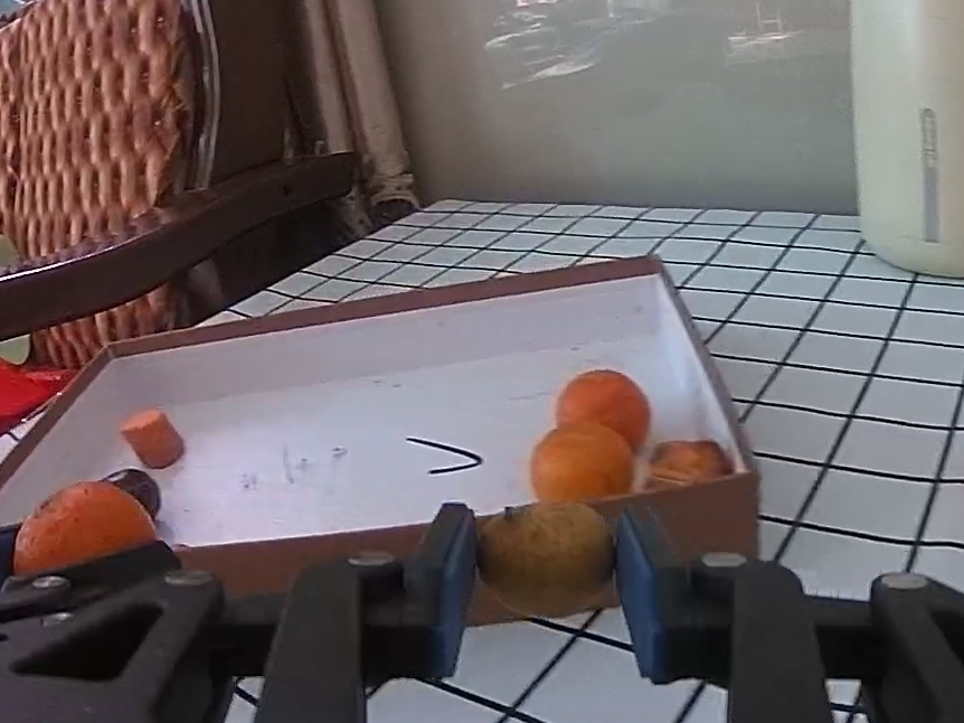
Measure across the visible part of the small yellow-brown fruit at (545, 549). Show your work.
Real size ≈ 1.6 cm
Opposite edges: (544, 503), (548, 604)
Size in pixels = √((548 - 544)² + (604 - 503)²) = 101 px
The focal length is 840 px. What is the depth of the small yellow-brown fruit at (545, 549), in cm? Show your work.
Distance = focal length × real size / size in pixels = 840 × 1.6 / 101 = 13.3 cm
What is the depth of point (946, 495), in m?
0.292
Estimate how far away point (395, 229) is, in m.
0.753
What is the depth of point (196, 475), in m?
0.391
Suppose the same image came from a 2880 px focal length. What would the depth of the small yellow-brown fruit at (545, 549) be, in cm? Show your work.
Distance = focal length × real size / size in pixels = 2880 × 1.6 / 101 = 45.6 cm
